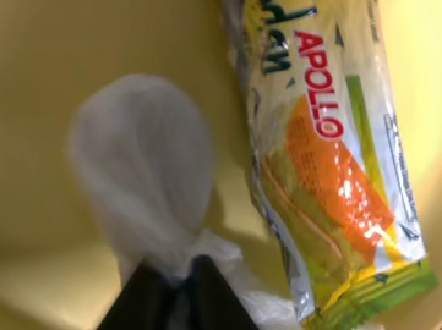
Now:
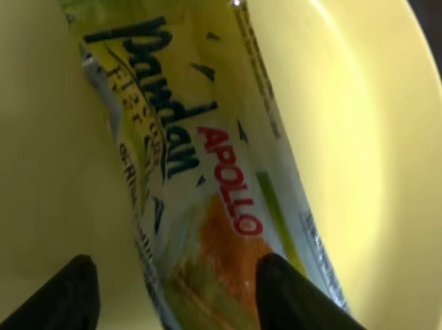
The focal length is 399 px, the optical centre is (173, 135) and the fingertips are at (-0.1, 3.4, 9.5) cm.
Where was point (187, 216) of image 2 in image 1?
[277, 112]
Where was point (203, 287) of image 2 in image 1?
[285, 179]
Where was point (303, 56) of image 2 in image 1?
out of view
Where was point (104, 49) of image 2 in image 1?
out of view
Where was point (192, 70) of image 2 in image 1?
out of view
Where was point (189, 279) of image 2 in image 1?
[274, 168]
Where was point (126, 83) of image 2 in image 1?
out of view
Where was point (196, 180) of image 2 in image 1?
[286, 81]
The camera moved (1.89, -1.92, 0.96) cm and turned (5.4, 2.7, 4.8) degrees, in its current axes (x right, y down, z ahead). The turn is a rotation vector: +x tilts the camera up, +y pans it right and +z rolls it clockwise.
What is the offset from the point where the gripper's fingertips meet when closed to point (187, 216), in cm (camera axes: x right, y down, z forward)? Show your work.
In image 1: (277, 112)
Lens distortion: small
Without the rotation = (277, 112) rotated by (-5.4, -2.7, -4.8) degrees = (256, 142)
Shift in y = 142 - 216 = -74 px
Pixels from centre = 142 - 135 = 7 px
Depth = (focal length * move down - pixels from centre * move ahead) / shift = (399 * (-1.92) - 7 * 0.96) / (-74) = (-766.08 - 6.72) / (-74) = -772.8 / (-74) = 10.4 cm
Right of the camera = (x - centre x) * depth / focal length = (187 - 173) * 10.4 / 399 = 0.4 cm
Down from the camera = (y - centre y) * depth / focal length = (216 - 135) * 10.4 / 399 = 2.1 cm
From the fingertips = (right, down, depth) - fingertips = (0.4, 2.1, 10.4) - (-0.1, 3.4, 9.5) = (0.5, -1.3, 0.9) cm
If I closed now, would that point be between the fingertips? maybe
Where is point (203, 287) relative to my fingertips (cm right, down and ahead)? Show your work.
In image 1: (285, 179)
Lens distortion: small
Without the rotation = (285, 179) rotated by (-5.4, -2.7, -4.8) degrees = (271, 208)
Shift in y = 208 - 287 = -79 px
Pixels from centre = 208 - 135 = 73 px
Depth = (focal length * move down - pixels from centre * move ahead) / shift = (399 * (-1.92) - 73 * 0.96) / (-79) = (-766.08 - 70.08) / (-79) = -836.16 / (-79) = 10.6 cm
Right of the camera = (x - centre x) * depth / focal length = (203 - 173) * 10.6 / 399 = 0.8 cm
Down from the camera = (y - centre y) * depth / focal length = (287 - 135) * 10.6 / 399 = 4.0 cm
From the fingertips = (right, down, depth) - fingertips = (0.8, 4.0, 10.6) - (-0.1, 3.4, 9.5) = (0.9, 0.6, 1.1) cm
If I closed now, would that point be between the fingertips? maybe
